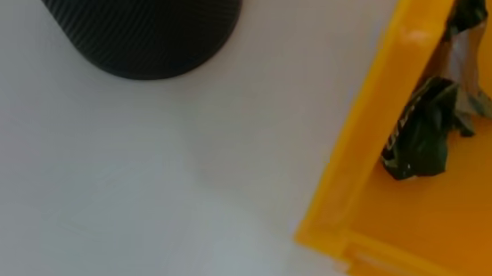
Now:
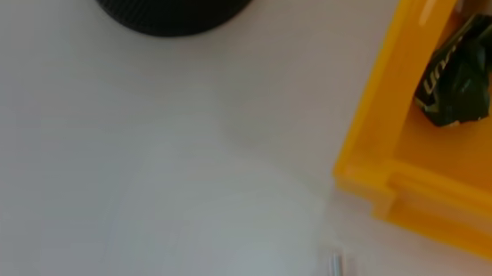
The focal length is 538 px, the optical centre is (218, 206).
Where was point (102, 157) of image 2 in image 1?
[78, 197]
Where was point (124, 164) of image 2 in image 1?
[99, 205]
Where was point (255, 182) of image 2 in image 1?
[225, 226]
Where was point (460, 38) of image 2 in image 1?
[418, 98]
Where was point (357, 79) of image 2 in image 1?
[324, 128]
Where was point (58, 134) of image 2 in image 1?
[34, 174]
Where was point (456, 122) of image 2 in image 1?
[414, 176]
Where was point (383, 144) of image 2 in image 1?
[340, 220]
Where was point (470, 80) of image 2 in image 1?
[426, 140]
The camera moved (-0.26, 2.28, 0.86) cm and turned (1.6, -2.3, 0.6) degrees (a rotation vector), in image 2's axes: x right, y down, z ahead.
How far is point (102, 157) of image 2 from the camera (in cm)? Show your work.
Same point in image 1: (78, 197)
Lens distortion: small
With the camera's turn undone = (78, 197) rotated by (-1.6, 2.3, -0.6) degrees = (101, 213)
Shift in y = 213 - 157 = 56 px
Pixels from centre = 213 - 206 = 7 px
Depth = (focal length × move down - pixels from centre × move ahead) / shift = (538 × 2.28 - 7 × 0.86) / 56 = (1226.64 - 6.02) / 56 = 1220.62 / 56 = 21.8 cm
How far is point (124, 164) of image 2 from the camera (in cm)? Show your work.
Same point in image 1: (99, 205)
Lens distortion: small
With the camera's turn undone = (99, 205) rotated by (-1.6, 2.3, -0.6) degrees = (122, 221)
Shift in y = 221 - 164 = 57 px
Pixels from centre = 221 - 206 = 15 px
Depth = (focal length × move down - pixels from centre × move ahead) / shift = (538 × 2.28 - 15 × 0.86) / 57 = (1226.64 - 12.9) / 57 = 1213.74 / 57 = 21.3 cm
